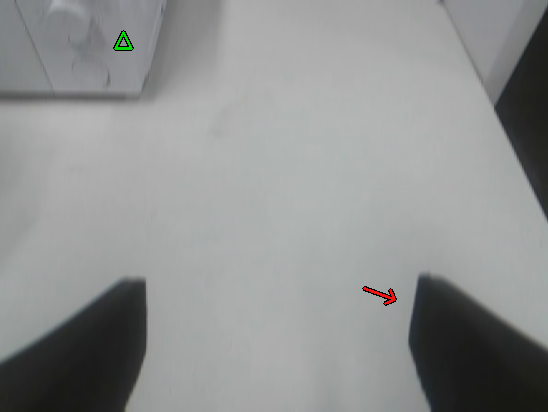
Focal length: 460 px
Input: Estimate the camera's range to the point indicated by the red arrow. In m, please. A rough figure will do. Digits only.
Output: 0.37
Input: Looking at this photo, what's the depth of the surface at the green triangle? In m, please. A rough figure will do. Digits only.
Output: 0.44
